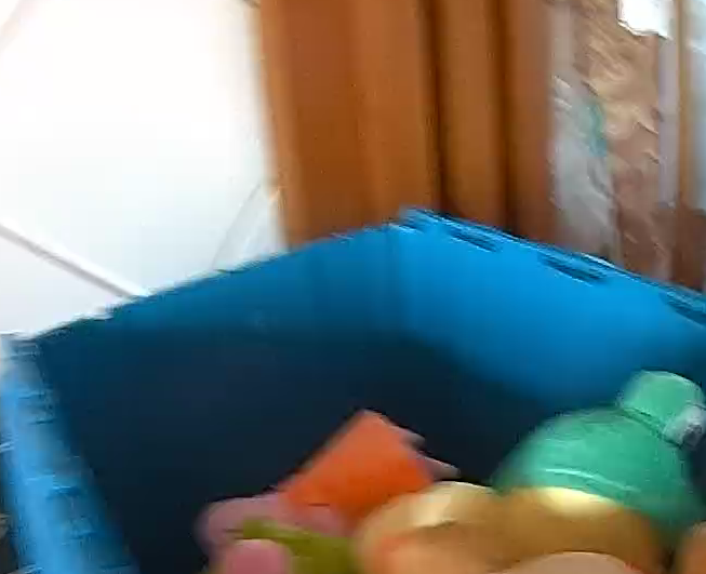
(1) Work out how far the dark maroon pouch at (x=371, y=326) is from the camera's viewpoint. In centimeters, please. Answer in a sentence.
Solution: I can't answer that: there isn't a dark maroon pouch in the photo.
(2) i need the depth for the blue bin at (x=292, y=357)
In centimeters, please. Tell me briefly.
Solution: It's roughly 60.5 cm from the lens.
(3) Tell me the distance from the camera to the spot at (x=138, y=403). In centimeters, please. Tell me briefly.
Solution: 53.4 cm or so.
